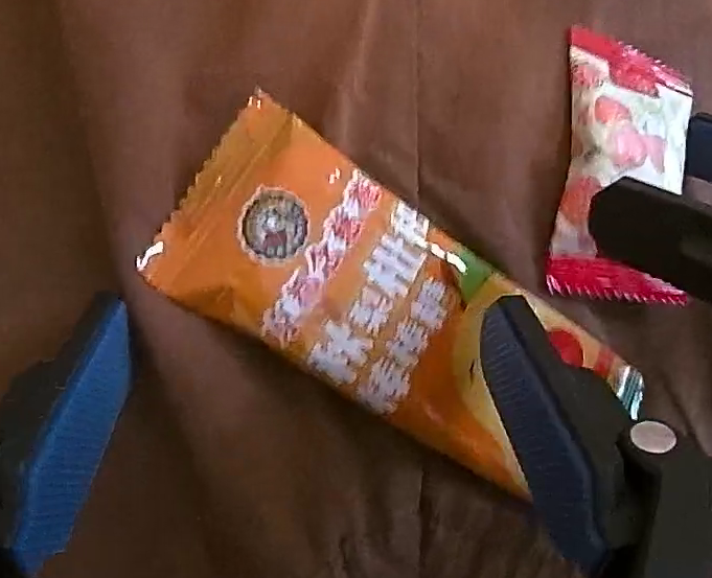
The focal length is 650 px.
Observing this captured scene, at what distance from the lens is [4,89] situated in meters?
0.118

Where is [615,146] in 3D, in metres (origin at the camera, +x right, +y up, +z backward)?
(0.066, 0.033, -0.152)

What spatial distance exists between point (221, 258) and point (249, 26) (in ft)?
0.178

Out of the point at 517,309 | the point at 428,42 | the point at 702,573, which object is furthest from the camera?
the point at 428,42

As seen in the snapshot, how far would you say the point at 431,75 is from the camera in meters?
0.149

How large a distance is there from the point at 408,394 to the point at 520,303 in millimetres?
31

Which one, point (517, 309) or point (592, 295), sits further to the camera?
point (592, 295)

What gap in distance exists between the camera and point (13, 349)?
117 millimetres

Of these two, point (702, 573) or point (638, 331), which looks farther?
point (638, 331)

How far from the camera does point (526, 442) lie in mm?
101

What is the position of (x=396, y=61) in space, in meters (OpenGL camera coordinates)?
(0.010, 0.054, -0.146)

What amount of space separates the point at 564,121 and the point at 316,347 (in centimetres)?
9.0

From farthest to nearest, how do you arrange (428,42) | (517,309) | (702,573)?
(428,42) > (517,309) > (702,573)

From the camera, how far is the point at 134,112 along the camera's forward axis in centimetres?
12.5

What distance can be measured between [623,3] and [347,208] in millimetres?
117

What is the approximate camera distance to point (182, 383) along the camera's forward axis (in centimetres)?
12.3

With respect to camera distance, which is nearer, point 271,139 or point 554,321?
point 271,139

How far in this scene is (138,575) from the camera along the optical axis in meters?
0.122

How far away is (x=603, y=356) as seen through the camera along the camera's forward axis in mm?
157

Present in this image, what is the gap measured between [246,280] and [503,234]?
6.5cm

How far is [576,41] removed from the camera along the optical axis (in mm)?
164

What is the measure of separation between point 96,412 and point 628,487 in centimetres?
8.1

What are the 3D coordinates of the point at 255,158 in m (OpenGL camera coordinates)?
(-0.020, 0.026, -0.124)
